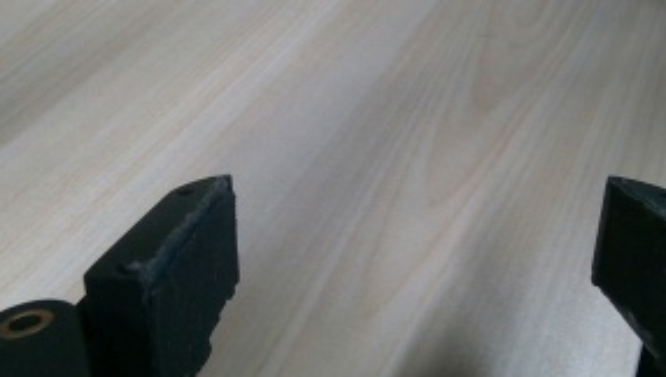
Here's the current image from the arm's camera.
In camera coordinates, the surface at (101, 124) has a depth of 16.6 centimeters.
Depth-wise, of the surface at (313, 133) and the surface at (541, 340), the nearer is the surface at (541, 340).
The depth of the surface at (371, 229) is 15.0 centimeters.
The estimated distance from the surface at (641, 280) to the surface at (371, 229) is 8.0 centimeters.
